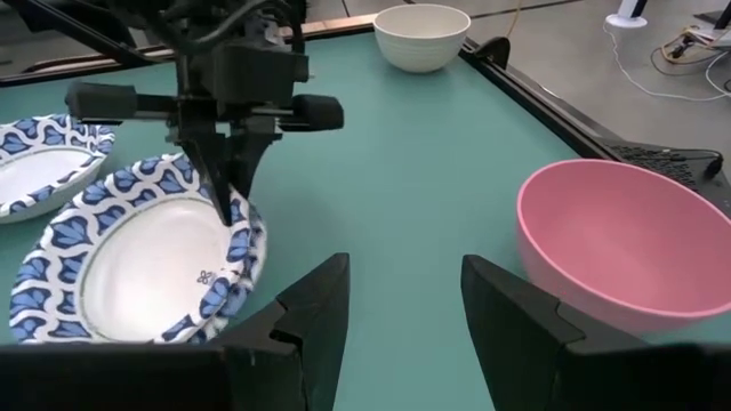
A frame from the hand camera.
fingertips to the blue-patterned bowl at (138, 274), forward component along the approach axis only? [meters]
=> 0.174
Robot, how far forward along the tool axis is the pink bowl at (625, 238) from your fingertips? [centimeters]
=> 19.5
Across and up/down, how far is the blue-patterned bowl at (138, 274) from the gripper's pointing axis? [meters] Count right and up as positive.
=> [-0.207, -0.104]
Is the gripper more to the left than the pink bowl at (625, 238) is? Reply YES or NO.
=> YES
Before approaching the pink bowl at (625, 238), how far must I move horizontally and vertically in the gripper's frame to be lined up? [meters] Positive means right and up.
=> [0.208, -0.080]
